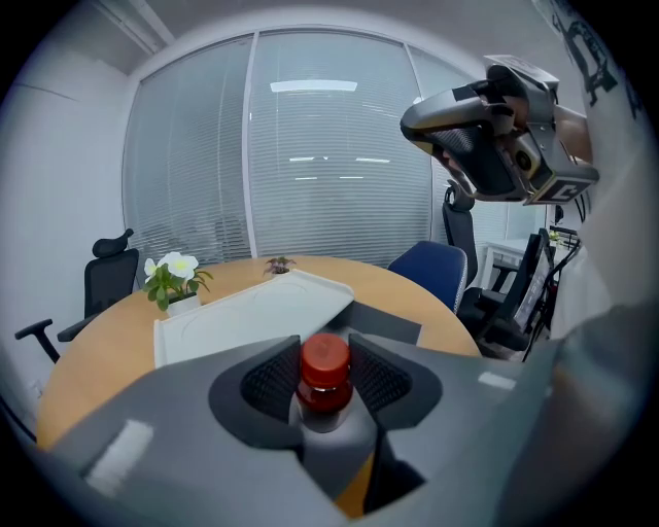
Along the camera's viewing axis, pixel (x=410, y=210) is 87cm out.
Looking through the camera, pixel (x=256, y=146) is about 67cm away.
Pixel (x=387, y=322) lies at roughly 20cm from the camera.
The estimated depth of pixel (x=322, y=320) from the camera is 18cm.
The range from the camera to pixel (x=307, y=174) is 75cm.
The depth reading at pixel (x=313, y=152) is 72cm.
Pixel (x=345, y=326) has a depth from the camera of 25cm.
